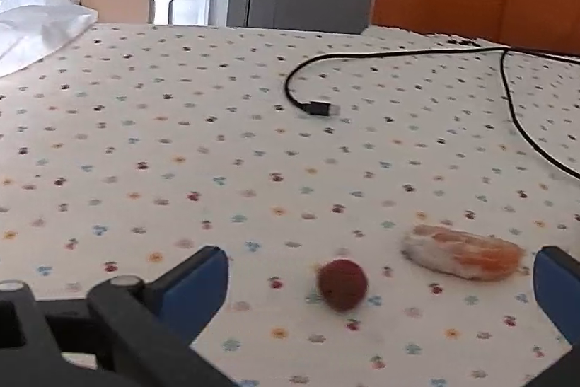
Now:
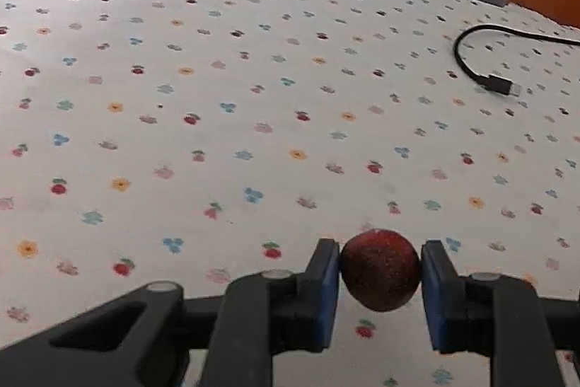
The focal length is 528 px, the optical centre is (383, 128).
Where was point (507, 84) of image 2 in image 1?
[326, 107]
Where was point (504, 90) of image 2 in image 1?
[325, 112]
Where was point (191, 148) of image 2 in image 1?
[58, 203]
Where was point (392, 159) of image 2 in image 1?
[210, 188]
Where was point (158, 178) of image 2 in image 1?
[34, 227]
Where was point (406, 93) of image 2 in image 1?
[232, 132]
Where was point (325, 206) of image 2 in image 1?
[151, 231]
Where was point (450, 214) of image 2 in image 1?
[254, 224]
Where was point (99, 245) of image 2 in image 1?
out of view
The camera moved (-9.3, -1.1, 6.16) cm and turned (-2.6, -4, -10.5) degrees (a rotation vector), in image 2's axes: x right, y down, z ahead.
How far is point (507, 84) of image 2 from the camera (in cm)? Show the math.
Same point in image 1: (326, 107)
Lens distortion: small
Without the rotation = (326, 107) rotated by (2.6, 4, 10.5) degrees = (370, 77)
Disparity in x = 370 - 507 = -137 px
Pixels from centre = 370 - 383 = -13 px
Depth = (focal length * move right - pixels from centre * move ahead) / disparity = (528 * (-9.3) - (-13) * 6.16) / (-137) = (-4910.4 - (-80.08)) / (-137) = -4830.32 / (-137) = 35.3 cm
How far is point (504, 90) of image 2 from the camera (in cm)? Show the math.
Same point in image 1: (325, 112)
Lens distortion: small
Without the rotation = (325, 112) rotated by (2.6, 4, 10.5) degrees = (368, 81)
Disparity in x = 368 - 504 = -136 px
Pixels from centre = 368 - 383 = -15 px
Depth = (focal length * move right - pixels from centre * move ahead) / disparity = (528 * (-9.3) - (-15) * 6.16) / (-136) = (-4910.4 - (-92.4)) / (-136) = -4818 / (-136) = 35.4 cm
